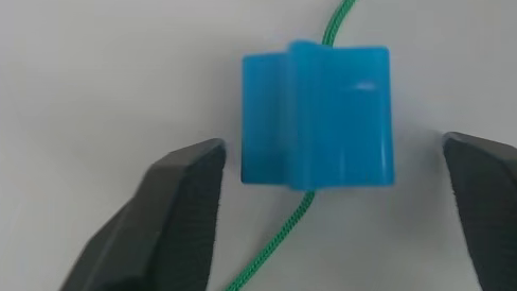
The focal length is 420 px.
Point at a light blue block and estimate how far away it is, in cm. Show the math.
Position in the image: (319, 115)
Endpoints: (242, 116), (390, 116)
Apparent size = 390 - 242 = 148 px
Physical size ≈ 3.3 cm
Distance = focal length * physical size / apparent size = 420 * 3.3 / 148 = 9.4 cm
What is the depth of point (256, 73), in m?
0.089
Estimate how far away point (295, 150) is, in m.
0.093
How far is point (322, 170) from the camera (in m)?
0.092
